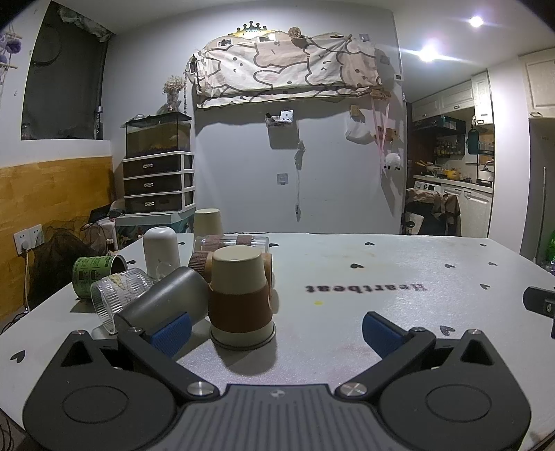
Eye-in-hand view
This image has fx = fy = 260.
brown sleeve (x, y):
(240, 298)
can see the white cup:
Yes
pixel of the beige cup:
(208, 222)
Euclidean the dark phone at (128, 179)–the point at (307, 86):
Dark phone not visible
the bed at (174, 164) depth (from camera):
Not in this picture
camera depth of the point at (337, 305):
37.7cm
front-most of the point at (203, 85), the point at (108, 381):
The point at (108, 381)
